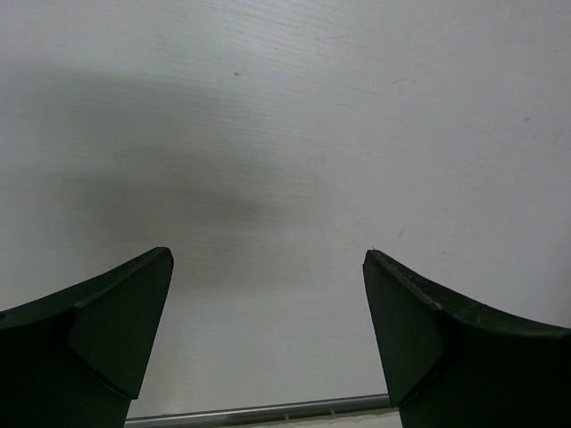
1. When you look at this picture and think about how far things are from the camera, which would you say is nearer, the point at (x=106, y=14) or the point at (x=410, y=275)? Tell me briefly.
Going with the point at (x=410, y=275).
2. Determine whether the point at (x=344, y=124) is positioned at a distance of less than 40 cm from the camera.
Yep.
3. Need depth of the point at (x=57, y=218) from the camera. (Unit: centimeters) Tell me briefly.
About 20.2 cm.
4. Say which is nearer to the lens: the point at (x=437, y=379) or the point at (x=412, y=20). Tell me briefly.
Should be the point at (x=437, y=379).
